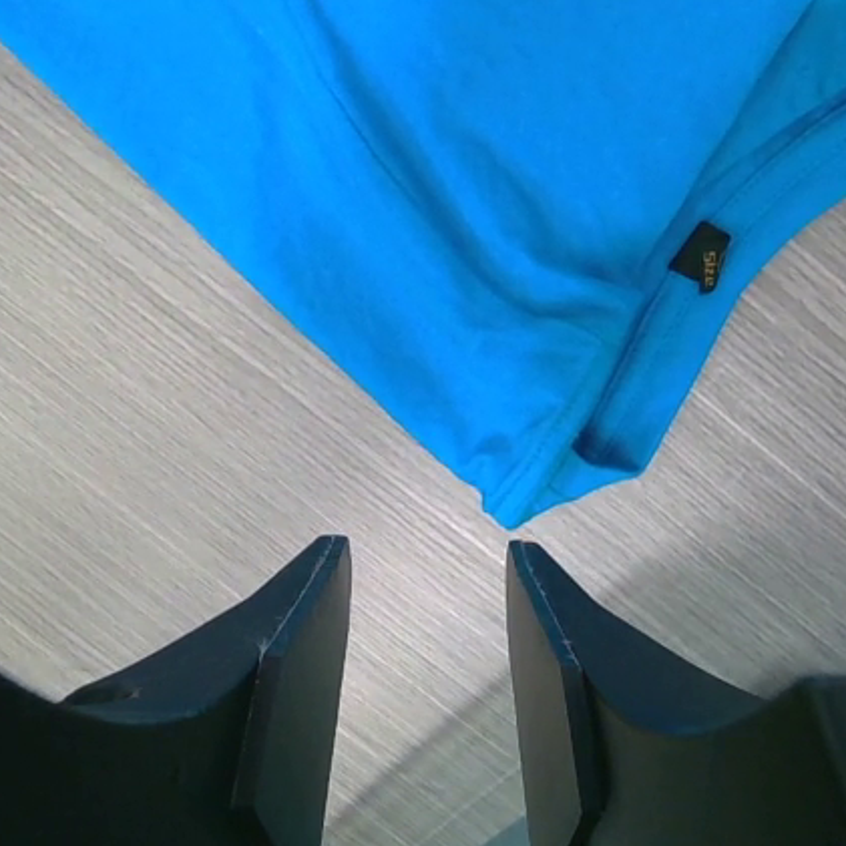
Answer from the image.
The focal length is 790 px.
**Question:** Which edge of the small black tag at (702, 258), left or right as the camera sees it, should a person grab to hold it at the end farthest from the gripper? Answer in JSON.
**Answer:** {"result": "right"}

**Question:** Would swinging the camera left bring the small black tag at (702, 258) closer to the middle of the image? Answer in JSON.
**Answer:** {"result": "no"}

